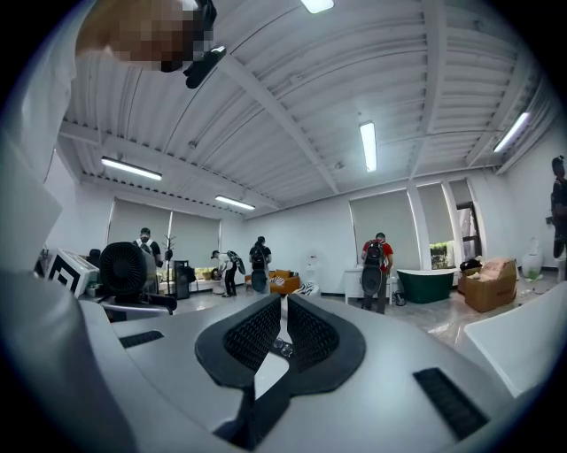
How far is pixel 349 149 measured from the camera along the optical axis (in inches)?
76.96

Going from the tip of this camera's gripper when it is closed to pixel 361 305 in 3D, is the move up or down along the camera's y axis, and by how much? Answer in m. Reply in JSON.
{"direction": "down", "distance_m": 1.487}

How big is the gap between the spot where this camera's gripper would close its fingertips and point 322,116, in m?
2.019

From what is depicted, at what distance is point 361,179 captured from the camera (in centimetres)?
288.0

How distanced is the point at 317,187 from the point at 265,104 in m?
2.440

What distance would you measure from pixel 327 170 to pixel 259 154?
1.378 m

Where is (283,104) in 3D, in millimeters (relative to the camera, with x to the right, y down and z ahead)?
(-25, -1441, 1238)

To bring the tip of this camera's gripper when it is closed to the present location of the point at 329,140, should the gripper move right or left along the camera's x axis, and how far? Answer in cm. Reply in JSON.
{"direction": "right", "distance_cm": 69.0}

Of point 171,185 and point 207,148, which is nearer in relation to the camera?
point 207,148

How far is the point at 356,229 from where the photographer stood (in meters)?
3.102

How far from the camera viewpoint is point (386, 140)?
1632 millimetres

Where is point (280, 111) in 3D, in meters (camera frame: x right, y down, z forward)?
(-0.054, -1.303, 1.225)

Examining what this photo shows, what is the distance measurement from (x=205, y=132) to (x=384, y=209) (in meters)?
3.921

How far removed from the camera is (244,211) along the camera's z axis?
15.971 feet

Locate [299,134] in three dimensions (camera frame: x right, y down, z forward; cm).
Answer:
(18.2, -121.6, 154.2)

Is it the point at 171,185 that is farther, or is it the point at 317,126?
the point at 171,185

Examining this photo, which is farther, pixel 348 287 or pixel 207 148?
pixel 348 287

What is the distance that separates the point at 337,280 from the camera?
119.94 inches

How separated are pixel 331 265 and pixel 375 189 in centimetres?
224.4

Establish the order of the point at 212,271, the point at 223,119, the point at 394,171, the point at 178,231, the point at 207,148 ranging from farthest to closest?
the point at 212,271 > the point at 178,231 > the point at 394,171 > the point at 207,148 > the point at 223,119

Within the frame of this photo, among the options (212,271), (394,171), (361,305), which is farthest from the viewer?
(212,271)

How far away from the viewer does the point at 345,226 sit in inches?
125.93

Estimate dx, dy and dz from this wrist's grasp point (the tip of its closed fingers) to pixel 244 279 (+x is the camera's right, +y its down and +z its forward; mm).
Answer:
(-1297, 1641, 3953)

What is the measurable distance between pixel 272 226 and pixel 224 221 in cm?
174.1

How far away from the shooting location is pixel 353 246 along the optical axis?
3024mm

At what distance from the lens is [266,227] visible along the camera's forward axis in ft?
14.643

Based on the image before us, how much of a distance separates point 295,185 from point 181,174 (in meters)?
2.611
